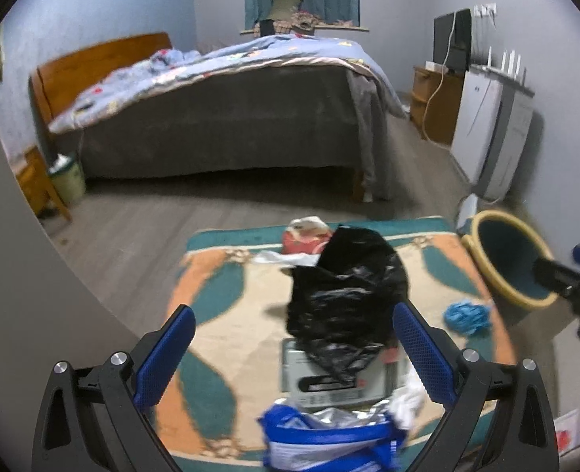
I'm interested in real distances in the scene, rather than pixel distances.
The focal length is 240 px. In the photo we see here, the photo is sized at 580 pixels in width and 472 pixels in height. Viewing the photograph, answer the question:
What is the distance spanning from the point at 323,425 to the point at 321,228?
0.906 ft

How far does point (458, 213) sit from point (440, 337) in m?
0.971

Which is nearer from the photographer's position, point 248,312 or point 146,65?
point 248,312

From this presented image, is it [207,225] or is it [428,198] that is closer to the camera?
[207,225]

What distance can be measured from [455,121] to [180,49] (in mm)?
3080

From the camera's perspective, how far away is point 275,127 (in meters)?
0.752

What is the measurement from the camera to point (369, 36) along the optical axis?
6.848ft

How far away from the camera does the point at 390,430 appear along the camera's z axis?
6.35 inches

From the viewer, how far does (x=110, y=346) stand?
22.7cm

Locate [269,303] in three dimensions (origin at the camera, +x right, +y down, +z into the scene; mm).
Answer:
(-29, 96, 338)

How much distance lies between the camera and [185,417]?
214mm

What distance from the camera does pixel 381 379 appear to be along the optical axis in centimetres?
21.9

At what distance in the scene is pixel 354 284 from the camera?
0.230 m

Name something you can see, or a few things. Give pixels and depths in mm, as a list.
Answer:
- crumpled blue glove (467,316): 256 mm
- crumpled black plastic bag (346,296): 229 mm
- grey box (332,382): 222 mm

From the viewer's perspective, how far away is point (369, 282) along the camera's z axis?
0.227 m

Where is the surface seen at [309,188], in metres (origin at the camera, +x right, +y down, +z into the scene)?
(0.077, -0.185, 0.949)

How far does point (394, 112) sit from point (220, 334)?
32.06 inches

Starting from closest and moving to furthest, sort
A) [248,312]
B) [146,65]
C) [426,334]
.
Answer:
[426,334], [248,312], [146,65]
